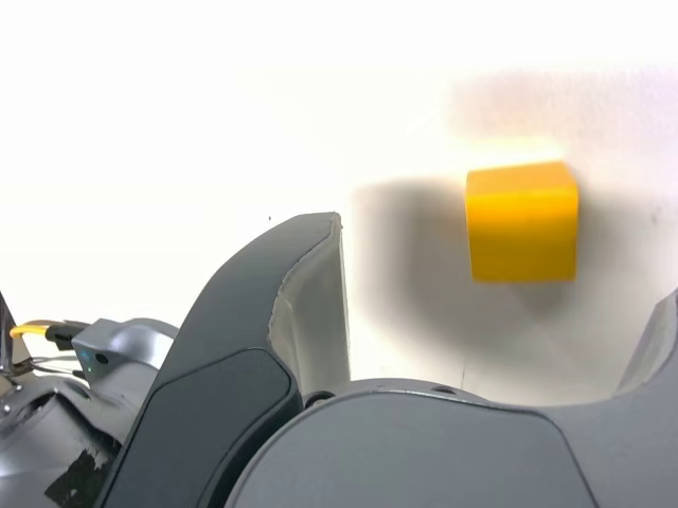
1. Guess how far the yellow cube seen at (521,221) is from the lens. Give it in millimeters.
161
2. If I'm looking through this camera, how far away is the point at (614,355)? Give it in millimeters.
218
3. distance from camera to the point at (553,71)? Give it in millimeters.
169
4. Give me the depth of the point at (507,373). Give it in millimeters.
243
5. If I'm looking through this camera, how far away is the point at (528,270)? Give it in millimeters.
168
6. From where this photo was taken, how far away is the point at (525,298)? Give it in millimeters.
219
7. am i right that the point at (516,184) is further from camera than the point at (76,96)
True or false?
False.
